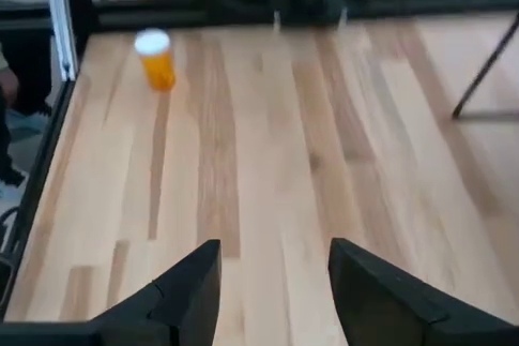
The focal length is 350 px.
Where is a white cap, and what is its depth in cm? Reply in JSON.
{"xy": [152, 41], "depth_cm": 44.8}
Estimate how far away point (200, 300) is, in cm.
7.5
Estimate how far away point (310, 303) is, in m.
0.332
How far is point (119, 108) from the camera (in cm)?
47.8
